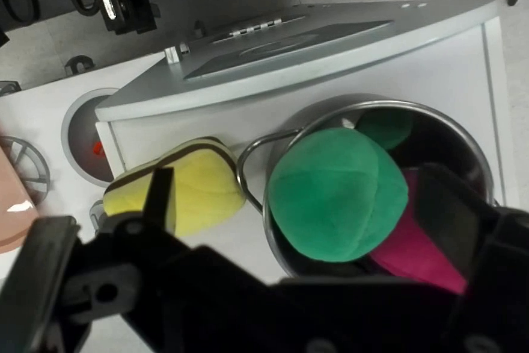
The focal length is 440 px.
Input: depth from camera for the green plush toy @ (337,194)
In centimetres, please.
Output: The depth of the green plush toy @ (337,194) is 19 cm.
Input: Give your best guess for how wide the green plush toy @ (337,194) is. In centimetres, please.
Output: The real width of the green plush toy @ (337,194) is roughly 6 cm.
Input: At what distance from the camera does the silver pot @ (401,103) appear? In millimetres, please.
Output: In camera coordinates, the silver pot @ (401,103) has a depth of 221 mm.
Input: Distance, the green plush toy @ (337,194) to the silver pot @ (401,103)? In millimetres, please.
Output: Straight-line distance, the green plush toy @ (337,194) to the silver pot @ (401,103): 64 mm.
